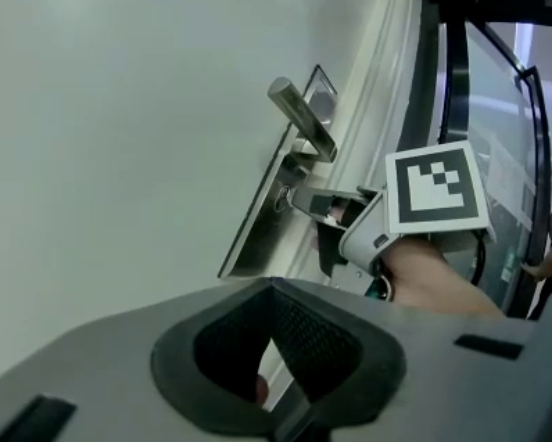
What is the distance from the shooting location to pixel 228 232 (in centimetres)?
25.0

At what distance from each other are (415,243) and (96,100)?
276 mm

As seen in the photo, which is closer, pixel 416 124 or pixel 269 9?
pixel 269 9

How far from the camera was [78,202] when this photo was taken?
130mm

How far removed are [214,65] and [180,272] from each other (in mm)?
222

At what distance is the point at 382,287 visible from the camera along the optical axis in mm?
170

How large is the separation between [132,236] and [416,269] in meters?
0.246

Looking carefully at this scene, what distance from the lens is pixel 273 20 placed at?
0.598 ft

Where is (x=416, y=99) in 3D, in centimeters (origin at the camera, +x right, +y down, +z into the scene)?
(44.5, -35.6, 51.1)

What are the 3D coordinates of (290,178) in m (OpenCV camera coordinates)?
(0.020, -0.058, 0.278)

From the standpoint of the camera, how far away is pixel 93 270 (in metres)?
0.155

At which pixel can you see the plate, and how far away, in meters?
(262, 222), 0.273 meters

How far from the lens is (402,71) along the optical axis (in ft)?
1.182

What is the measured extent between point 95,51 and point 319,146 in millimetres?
236

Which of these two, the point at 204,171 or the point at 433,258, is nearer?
the point at 433,258

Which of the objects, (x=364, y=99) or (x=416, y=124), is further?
(x=416, y=124)

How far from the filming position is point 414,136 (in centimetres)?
50.8

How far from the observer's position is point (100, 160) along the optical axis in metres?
0.131
